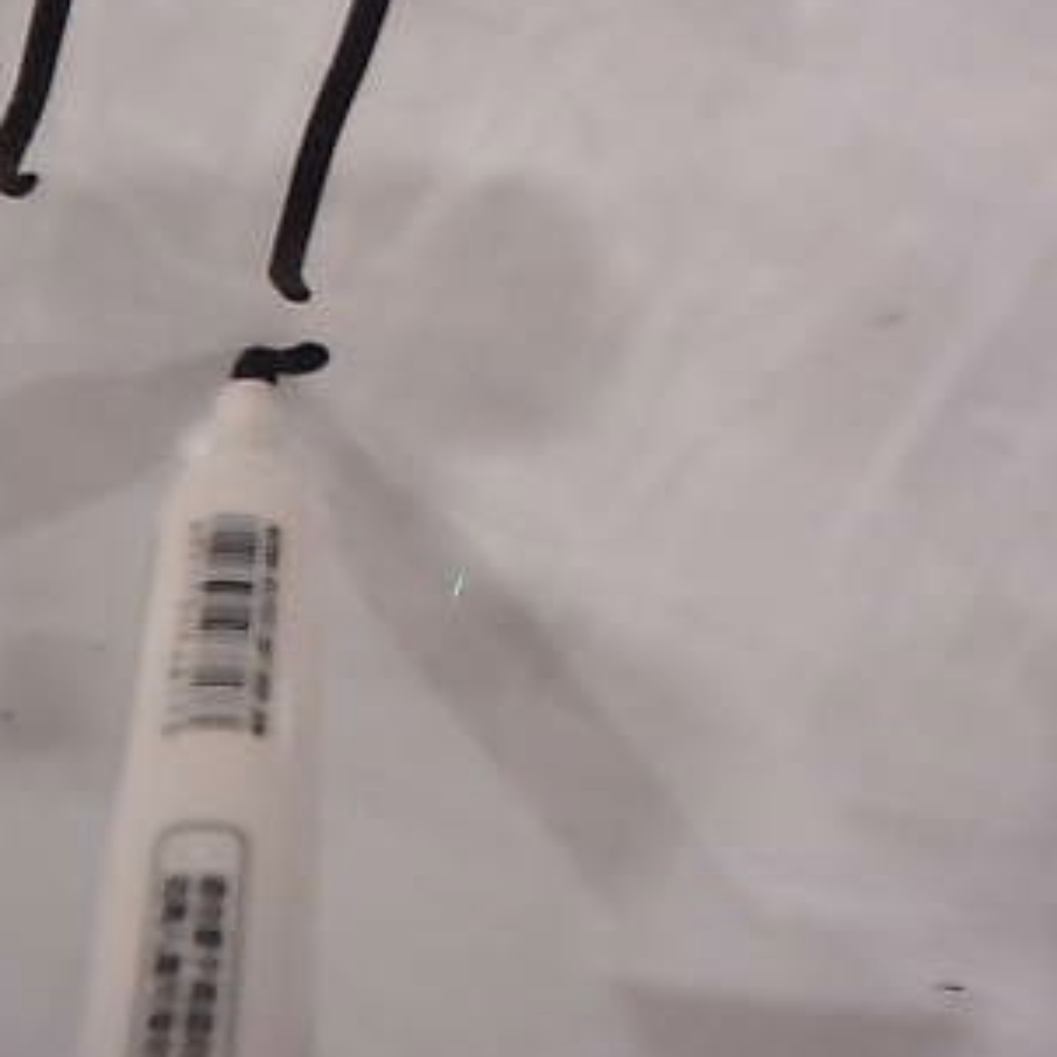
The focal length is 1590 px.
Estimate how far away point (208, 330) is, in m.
0.160
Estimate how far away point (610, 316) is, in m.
0.152
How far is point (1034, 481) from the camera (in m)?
0.155
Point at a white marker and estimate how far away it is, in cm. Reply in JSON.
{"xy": [222, 715], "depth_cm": 12.1}
